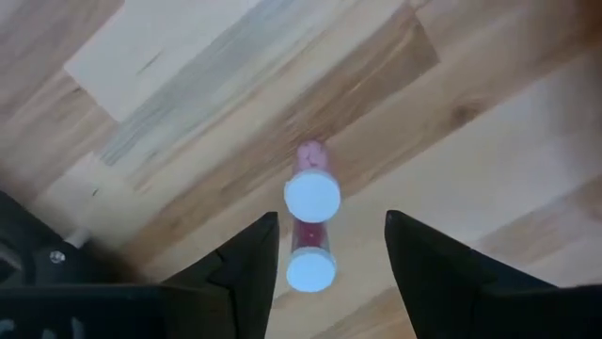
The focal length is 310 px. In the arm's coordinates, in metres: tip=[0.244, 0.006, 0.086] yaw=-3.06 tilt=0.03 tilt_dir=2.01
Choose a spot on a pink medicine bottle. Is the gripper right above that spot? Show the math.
Pink medicine bottle: pixel (312, 191)
Going straight down, the gripper lands at: (326, 194)
Error right in the picture ~ -0.006 m
Error up in the picture ~ 0.000 m
Picture right, in the arm's axes = (cos(yaw), sin(yaw)) = (cos(-3.06), sin(-3.06)) = (-0.997, -0.082)
Picture up, in the arm's axes = (-sin(yaw), cos(yaw)) = (0.082, -0.997)
Move = error right * picture right + error up * picture up = -0.006 * (-0.997, -0.082) + 0.000 * (0.082, -0.997) = (0.006, 0.000) m
Target = tip + move = (0.244, 0.006) + (0.006, 0.000) = (0.250, 0.006) m
Length of the move = sqrt(0.006**2 + 0.000**2) = 0.006 m
Lined up (within 0.02 m)? 0.006 < 0.02, so yes
